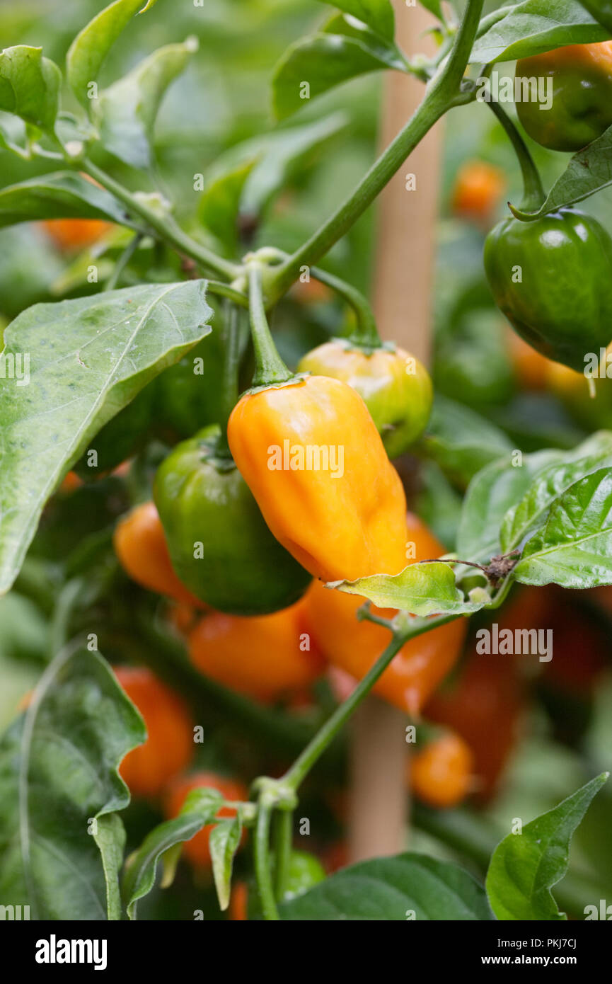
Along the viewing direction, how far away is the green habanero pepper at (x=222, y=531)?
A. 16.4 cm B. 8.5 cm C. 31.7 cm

C

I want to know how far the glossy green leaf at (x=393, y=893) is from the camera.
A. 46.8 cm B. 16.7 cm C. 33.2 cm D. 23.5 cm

C

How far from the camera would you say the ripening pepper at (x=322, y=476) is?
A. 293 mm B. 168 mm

A

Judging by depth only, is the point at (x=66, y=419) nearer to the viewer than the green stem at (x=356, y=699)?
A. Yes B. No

A

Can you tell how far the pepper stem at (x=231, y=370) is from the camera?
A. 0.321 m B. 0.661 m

A

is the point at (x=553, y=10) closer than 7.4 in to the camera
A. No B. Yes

A

